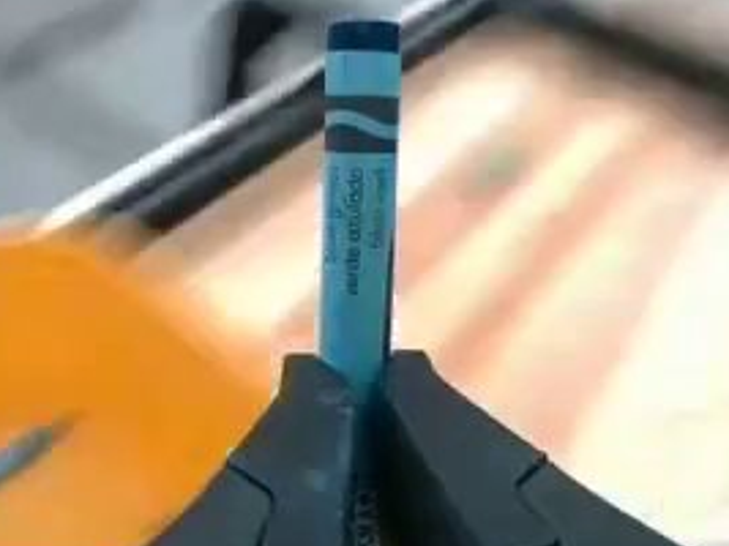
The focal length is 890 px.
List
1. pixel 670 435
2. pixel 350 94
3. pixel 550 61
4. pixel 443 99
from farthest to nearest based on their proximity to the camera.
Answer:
pixel 550 61 > pixel 443 99 > pixel 670 435 > pixel 350 94

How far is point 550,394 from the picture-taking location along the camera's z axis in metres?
0.36

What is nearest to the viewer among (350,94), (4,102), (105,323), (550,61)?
(350,94)

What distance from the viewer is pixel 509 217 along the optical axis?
17.60 inches

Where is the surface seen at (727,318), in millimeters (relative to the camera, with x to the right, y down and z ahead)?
(163, 20, 418)

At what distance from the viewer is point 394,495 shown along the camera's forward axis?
0.278ft

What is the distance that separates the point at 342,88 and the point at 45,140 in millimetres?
1870

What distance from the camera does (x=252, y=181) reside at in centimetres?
43.1

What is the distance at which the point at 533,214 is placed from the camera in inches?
17.83

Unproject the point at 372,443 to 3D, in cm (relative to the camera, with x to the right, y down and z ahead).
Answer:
(0.1, 1.7, 9.0)

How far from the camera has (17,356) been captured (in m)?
0.27

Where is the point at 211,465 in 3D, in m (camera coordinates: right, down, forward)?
(-0.045, 0.056, 0.258)

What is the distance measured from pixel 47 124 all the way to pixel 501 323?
1693mm

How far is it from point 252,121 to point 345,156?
1.160ft

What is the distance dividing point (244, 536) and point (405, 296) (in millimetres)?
329

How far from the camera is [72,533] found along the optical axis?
271mm

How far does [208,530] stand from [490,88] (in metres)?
0.50

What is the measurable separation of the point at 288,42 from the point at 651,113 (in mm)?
227

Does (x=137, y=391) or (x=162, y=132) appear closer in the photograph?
(x=137, y=391)

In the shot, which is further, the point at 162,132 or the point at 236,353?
the point at 162,132

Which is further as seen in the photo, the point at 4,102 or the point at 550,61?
the point at 4,102

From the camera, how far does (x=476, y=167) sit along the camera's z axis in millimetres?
476

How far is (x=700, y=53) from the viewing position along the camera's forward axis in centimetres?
59.1
